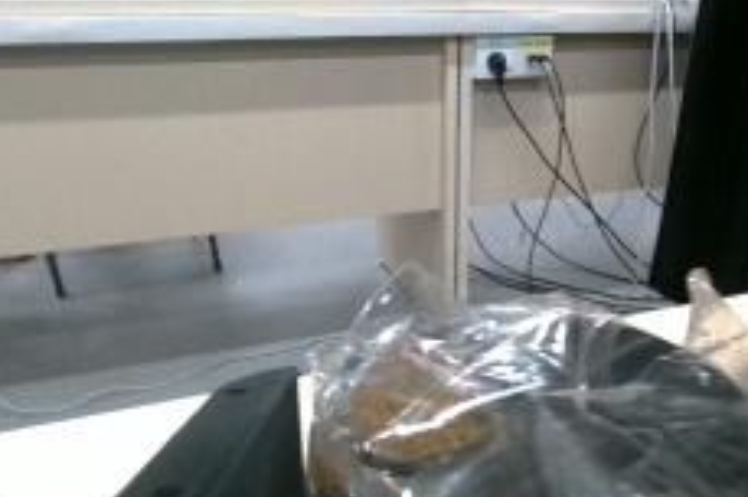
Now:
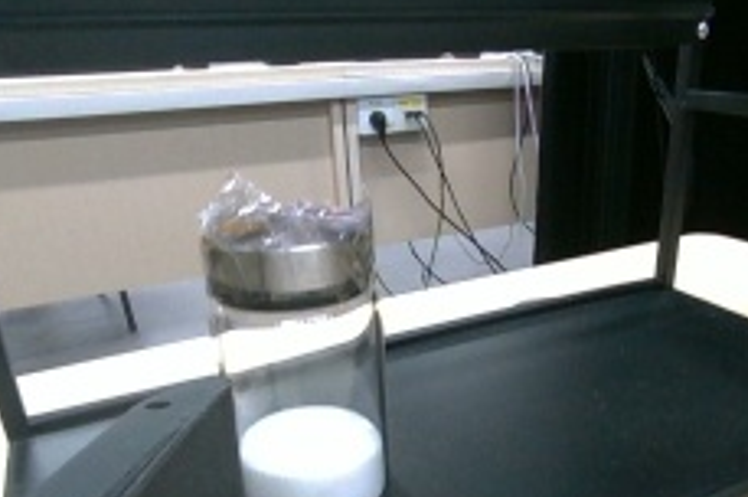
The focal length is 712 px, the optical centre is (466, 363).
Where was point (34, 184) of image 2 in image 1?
[122, 114]
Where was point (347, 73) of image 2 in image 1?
[467, 6]
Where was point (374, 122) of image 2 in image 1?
[491, 65]
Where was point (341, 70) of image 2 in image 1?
[460, 2]
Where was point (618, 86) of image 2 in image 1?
out of view
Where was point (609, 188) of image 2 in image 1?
out of view
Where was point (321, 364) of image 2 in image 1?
out of view
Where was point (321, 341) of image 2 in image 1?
out of view
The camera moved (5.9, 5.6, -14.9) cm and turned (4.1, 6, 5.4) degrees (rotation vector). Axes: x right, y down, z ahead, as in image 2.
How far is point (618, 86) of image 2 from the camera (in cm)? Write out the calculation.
Same point in image 1: out of view, so can't triangulate
Depth by eye ≈ 141.6 cm
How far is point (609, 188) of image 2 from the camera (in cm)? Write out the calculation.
Same point in image 1: out of view, so can't triangulate
Depth by eye ≈ 150.7 cm
